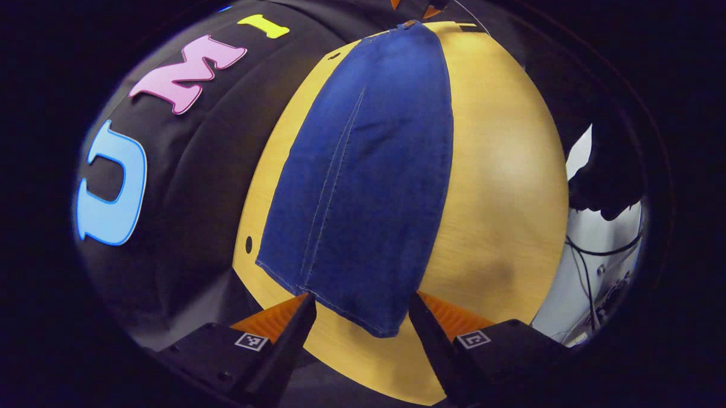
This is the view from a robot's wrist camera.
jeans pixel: (x=367, y=171)
